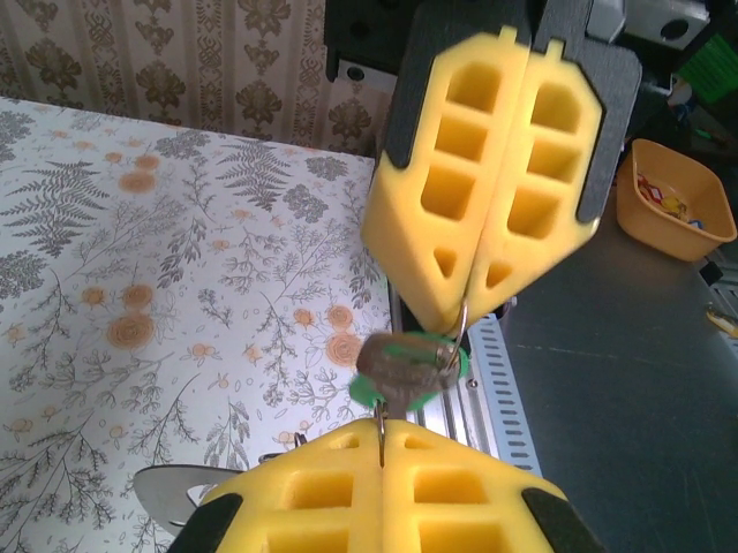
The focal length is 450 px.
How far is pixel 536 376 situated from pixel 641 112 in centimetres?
40.4

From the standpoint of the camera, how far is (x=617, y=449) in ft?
1.484

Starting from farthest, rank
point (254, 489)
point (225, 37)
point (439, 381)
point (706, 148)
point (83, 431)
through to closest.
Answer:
1. point (706, 148)
2. point (225, 37)
3. point (83, 431)
4. point (439, 381)
5. point (254, 489)

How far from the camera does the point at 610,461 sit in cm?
44.2

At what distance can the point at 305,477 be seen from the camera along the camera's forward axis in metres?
0.072

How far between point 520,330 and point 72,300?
1.554 feet

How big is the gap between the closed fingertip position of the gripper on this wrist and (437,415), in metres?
0.360

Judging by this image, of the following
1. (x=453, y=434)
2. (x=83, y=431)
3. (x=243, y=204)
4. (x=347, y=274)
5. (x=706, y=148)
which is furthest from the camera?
(x=706, y=148)

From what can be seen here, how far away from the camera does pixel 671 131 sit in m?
1.097

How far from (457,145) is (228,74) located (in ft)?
2.131

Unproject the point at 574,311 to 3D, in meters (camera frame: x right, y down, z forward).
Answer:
(0.257, 0.044, 0.570)

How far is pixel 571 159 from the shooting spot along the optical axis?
9.8 centimetres

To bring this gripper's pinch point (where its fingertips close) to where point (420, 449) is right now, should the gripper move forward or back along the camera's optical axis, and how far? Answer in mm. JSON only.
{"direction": "back", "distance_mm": 17}

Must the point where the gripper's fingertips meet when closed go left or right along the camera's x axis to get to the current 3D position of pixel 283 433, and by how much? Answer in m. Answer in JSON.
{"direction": "left", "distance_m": 0.079}

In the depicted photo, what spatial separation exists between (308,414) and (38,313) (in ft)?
0.861

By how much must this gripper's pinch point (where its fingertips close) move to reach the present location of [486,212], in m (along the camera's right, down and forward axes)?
(0.022, -0.048, 0.001)

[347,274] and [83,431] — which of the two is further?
[347,274]

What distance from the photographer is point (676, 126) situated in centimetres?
113.0

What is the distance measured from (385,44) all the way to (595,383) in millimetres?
482

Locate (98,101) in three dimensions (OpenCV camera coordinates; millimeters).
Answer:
(-415, -265, 672)

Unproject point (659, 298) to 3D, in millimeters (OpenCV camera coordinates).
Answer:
(402, 31, 626)

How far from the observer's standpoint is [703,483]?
0.451 metres

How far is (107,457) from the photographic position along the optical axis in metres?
0.343

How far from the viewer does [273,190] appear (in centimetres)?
59.2

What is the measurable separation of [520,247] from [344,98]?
651mm

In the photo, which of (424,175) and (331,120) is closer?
(424,175)

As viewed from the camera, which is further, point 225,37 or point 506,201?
point 225,37
